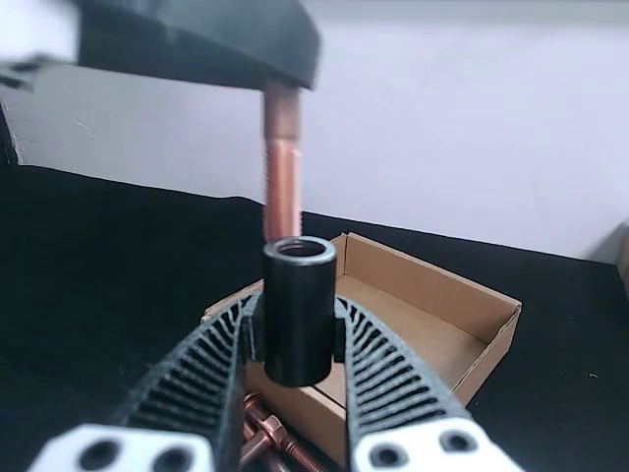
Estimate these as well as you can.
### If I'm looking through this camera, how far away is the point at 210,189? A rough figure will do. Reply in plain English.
Around 586 mm.

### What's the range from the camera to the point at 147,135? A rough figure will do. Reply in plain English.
The point at 147,135 sits about 582 mm away.

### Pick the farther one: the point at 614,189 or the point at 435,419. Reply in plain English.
The point at 614,189, by depth.

